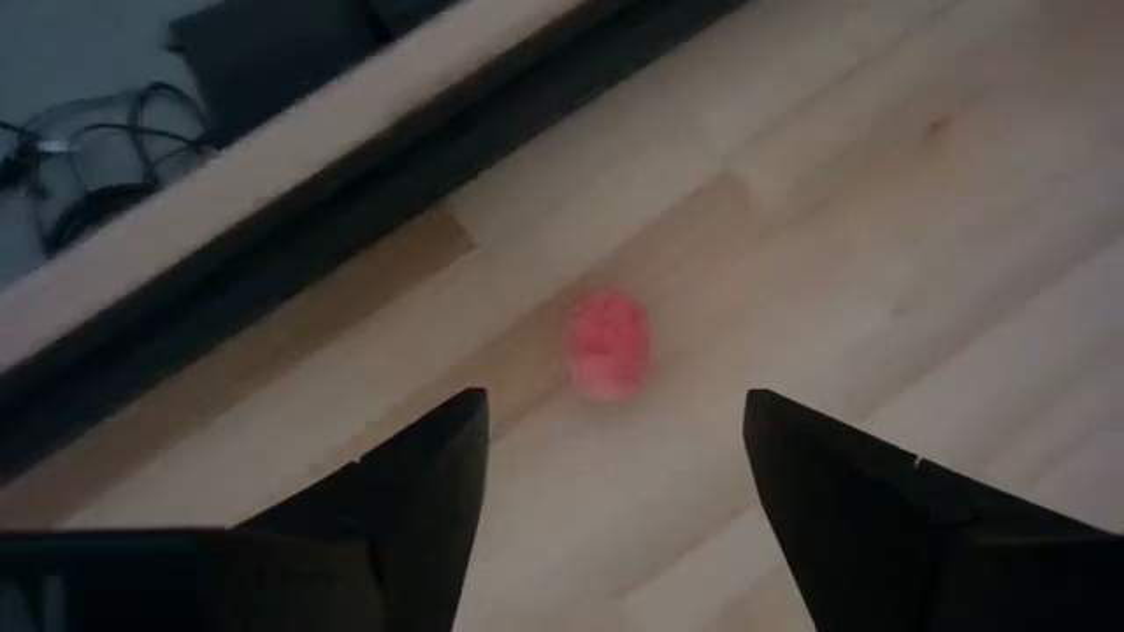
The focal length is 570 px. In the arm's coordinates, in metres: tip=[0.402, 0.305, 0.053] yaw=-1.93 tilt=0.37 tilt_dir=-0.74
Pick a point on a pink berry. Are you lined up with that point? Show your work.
Pink berry: pixel (608, 343)
Spot straight below the gripper: (580, 390)
Gap right in the picture ≈ 0.007 m
Gap up in the picture ≈ 0.012 m
Picture right, in the arm's axes = (cos(yaw), sin(yaw)) = (cos(-1.93), sin(-1.93)) = (-0.352, -0.936)
Picture up, in the arm's axes = (-sin(yaw), cos(yaw)) = (0.936, -0.352)
Move = gap right * picture right + gap up * picture up = 0.007 * (-0.352, -0.936) + 0.012 * (0.936, -0.352) = (0.009, -0.011) m
New position = tip + move = (0.402, 0.305) + (0.009, -0.011) = (0.411, 0.294) m
Distance to move = sqrt(0.009^2 + (-0.011)^2) = 0.014 m
Lined up (within 0.02 m)? 0.014 < 0.02, so yes
